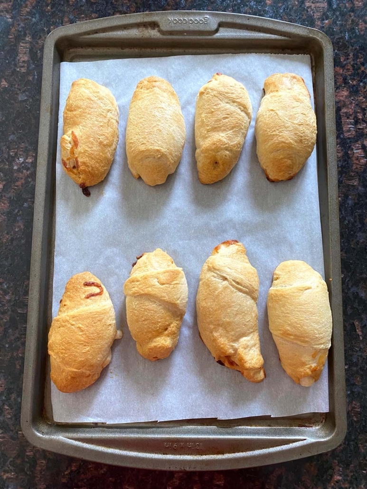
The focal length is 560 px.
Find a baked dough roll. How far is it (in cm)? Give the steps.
Position in the image: (230, 309)
Opposite edges: (221, 243), (246, 378)
Size in pixels = √((246 − 221)² + (378 − 243)²) = 137 px
Actual size ≈ 10.2 cm
Depth = focal length × actual size ÷ size in pixels = 560 × 10.2 ÷ 137 = 41.7 cm
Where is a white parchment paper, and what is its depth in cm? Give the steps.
Position in the image: (191, 244)
Opposite edges: (182, 418), (188, 56)
Size in pixels = √((188 − 182)² + (418 − 56)²) = 362 px
Actual size ≈ 28.4 cm
Depth = focal length × actual size ÷ size in pixels = 560 × 28.4 ÷ 362 = 43.9 cm
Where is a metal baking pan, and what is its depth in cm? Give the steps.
Position in the image: (189, 432)
Opposite edges: (179, 466), (182, 11)
Size in pixels = √((182 − 179)² + (466 − 11)²) = 455 px
Actual size ≈ 34.8 cm
Depth = focal length × actual size ÷ size in pixels = 560 × 34.8 ÷ 455 = 42.8 cm
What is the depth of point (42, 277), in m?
0.426
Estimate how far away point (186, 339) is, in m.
0.431
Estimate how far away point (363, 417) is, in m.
0.438
